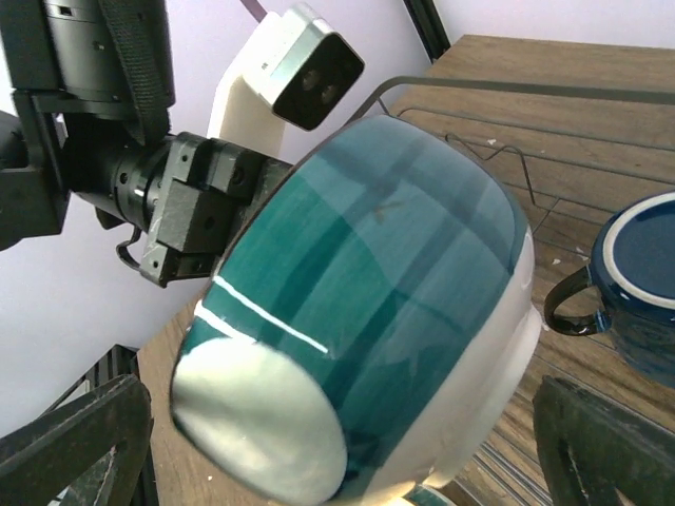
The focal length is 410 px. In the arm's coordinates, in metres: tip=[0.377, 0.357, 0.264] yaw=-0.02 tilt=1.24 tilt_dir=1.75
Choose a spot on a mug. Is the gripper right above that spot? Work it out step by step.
Mug: pixel (360, 343)
Where the gripper would land: (342, 401)
Error right in the picture ≈ 0.016 m
Error up in the picture ≈ -0.001 m
Picture right, in the arm's axes = (cos(yaw), sin(yaw)) = (cos(-0.02), sin(-0.02)) = (1.000, -0.020)
Picture up, in the arm's axes = (-sin(yaw), cos(yaw)) = (0.020, 1.000)
Move = error right × picture right + error up × picture up = 0.016 × (1.000, -0.020) + (-0.001) × (0.020, 1.000) = (0.016, -0.001) m
Target = tip + move = (0.377, 0.357) + (0.016, -0.001) = (0.393, 0.356) m
Length of the move = √(0.016² + (-0.001)²) = 0.016 m
Lined up (within 0.02 m)? 0.016 < 0.02, so yes
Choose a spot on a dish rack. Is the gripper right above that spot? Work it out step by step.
Dish rack: pixel (504, 463)
Where the gripper would land: (342, 401)
Error right in the picture ≈ -0.011 m (measured parallel to the ground, though from here the point appears right of the landing spot)
Error up in the picture ≈ 0.048 m (measured parallel to the ground, though from here the point appears below the landing spot)
Picture right, in the arm's axes = (cos(yaw), sin(yaw)) = (cos(-0.02), sin(-0.02)) = (1.000, -0.020)
Picture up, in the arm's axes = (-sin(yaw), cos(yaw)) = (0.020, 1.000)
Move = error right × picture right + error up × picture up = -0.011 × (1.000, -0.020) + 0.048 × (0.020, 1.000) = (-0.010, 0.048) m
Target = tip + move = (0.377, 0.357) + (-0.010, 0.048) = (0.367, 0.405) m
Length of the move = √((-0.010)² + 0.048²) = 0.049 m
Lined up (within 0.02 m)? 0.049 ≥ 0.02, so no
